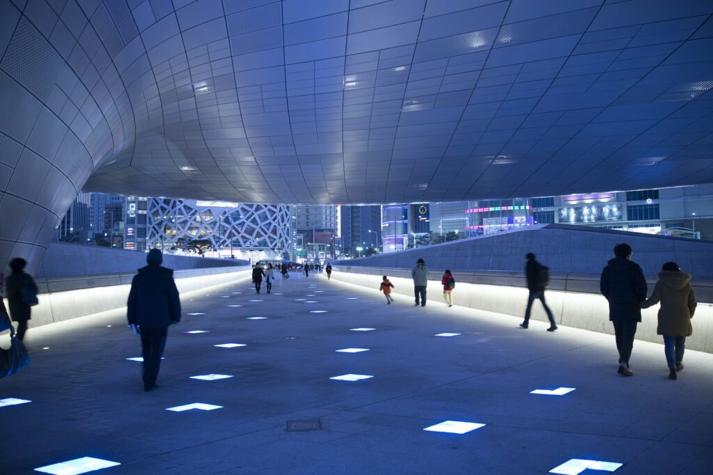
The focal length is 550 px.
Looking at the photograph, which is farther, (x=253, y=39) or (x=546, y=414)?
(x=253, y=39)

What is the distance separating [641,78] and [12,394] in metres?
19.9

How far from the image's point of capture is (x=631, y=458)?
3861mm

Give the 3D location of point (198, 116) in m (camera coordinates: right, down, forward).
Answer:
(-6.38, -4.89, 22.23)

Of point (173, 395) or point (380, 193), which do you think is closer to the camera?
point (173, 395)

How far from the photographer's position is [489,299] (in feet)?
54.3

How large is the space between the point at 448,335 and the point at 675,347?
15.2 ft

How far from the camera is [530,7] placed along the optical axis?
14102mm

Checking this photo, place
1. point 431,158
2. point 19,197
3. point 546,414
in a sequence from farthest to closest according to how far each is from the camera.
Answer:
point 431,158, point 19,197, point 546,414

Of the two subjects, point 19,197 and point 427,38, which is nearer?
point 19,197

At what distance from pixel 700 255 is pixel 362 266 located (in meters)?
28.6

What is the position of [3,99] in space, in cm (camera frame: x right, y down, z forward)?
(-616, -241, 959)

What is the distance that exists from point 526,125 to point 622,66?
595 centimetres

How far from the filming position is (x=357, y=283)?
132 ft

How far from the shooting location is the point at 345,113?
22156 millimetres

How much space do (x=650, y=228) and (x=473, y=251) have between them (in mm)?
62239

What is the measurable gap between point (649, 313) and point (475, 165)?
2173 cm

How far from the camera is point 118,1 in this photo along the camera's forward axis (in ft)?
38.2

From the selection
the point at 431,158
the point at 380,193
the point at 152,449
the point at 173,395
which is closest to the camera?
the point at 152,449

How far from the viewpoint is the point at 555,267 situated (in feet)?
65.8

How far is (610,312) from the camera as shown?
281 inches

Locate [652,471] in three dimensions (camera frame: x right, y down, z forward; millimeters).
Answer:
(1938, 1533, 3596)

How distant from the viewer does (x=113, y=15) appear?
12055 millimetres
